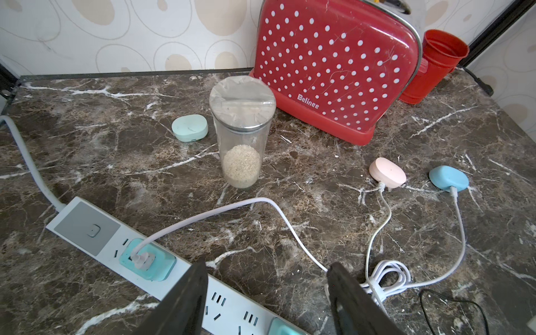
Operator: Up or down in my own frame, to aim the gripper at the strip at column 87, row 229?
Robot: down
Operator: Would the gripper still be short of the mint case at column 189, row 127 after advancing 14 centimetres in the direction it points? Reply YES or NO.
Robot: YES
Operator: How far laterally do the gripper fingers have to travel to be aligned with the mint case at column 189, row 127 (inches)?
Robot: 5.1 inches left
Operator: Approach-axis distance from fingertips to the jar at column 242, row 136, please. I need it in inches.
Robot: 4.8 inches
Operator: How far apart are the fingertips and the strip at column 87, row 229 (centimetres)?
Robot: 25.9 centimetres
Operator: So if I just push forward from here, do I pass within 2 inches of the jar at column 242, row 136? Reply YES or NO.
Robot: YES
